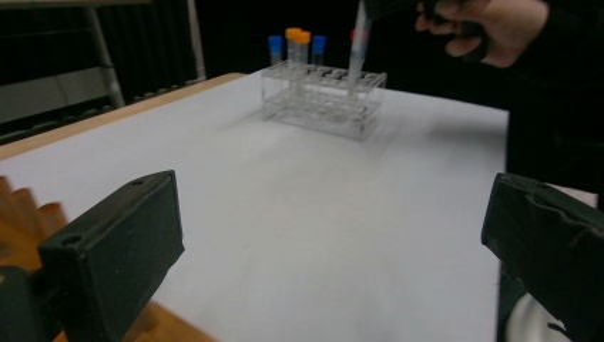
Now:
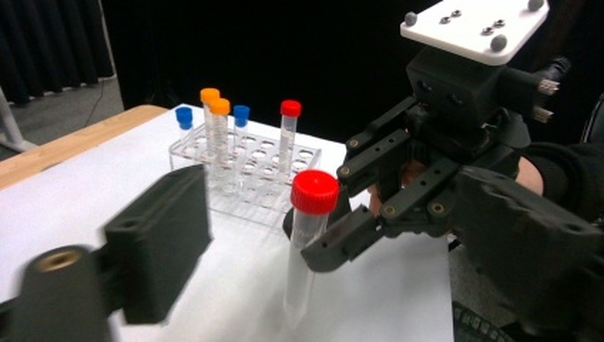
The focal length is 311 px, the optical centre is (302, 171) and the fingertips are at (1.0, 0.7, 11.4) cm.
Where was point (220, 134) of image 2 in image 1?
[301, 60]
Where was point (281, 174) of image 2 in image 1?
[350, 90]
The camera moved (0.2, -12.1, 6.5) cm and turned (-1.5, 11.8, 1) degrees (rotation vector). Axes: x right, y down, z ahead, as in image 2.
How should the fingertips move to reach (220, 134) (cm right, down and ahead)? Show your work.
Match in image 1: (301, 60)
Lens distortion: small
Corrected for the turn = (301, 60) rotated by (1.5, -11.8, -1) degrees = (234, 49)
Parallax in y = 49 - 134 = -85 px
Pixels from centre = 49 - 171 = -122 px
Depth = (focal length · move down - pixels from centre · move ahead) / parallax = (311 · (-12.1) - (-122) · 6.5) / (-85) = (-3763.1 - (-793)) / (-85) = -2970.1 / (-85) = 34.9 cm
Right of the camera = (x - centre x) · depth / focal length = (220 - 302) · 34.9 / 311 = -9.2 cm
Down from the camera = (y - centre y) · depth / focal length = (134 - 171) · 34.9 / 311 = -4.2 cm
From the fingertips = (right, down, depth) - fingertips = (-9.2, -4.2, 34.9) - (1.0, 0.7, 11.4) = (-10.2, -4.9, 23.5) cm
Between the fingers? no
